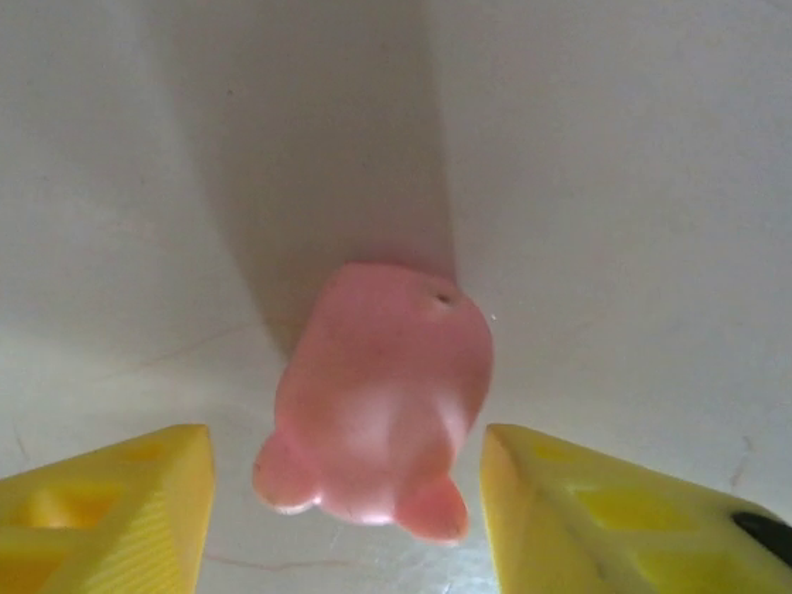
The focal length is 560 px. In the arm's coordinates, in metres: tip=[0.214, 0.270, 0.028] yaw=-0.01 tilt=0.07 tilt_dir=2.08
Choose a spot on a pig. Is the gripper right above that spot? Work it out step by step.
Pig: at (372, 396)
Where the gripper would land: (348, 453)
Error right in the picture ≈ 0.003 m
Error up in the picture ≈ 0.017 m
Picture right, in the arm's axes = (cos(yaw), sin(yaw)) = (cos(-0.01), sin(-0.01)) = (1.000, -0.010)
Picture up, in the arm's axes = (-sin(yaw), cos(yaw)) = (0.010, 1.000)
Move = error right × picture right + error up × picture up = 0.003 × (1.000, -0.010) + 0.017 × (0.010, 1.000) = (0.003, 0.017) m
New position = tip + move = (0.214, 0.270) + (0.003, 0.017) = (0.217, 0.287) m
Distance to move = √(0.003² + 0.017²) = 0.017 m
Lined up (within 0.02 m)? 0.017 < 0.02, so yes
